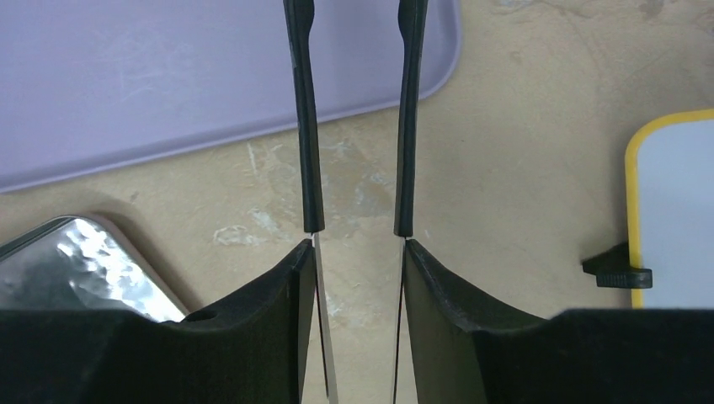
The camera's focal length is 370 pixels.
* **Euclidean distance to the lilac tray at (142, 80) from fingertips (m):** 0.159
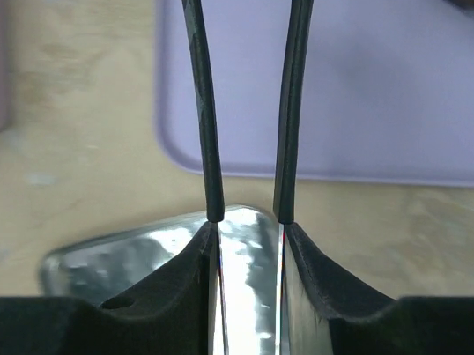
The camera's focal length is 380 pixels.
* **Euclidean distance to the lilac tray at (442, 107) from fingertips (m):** 0.173
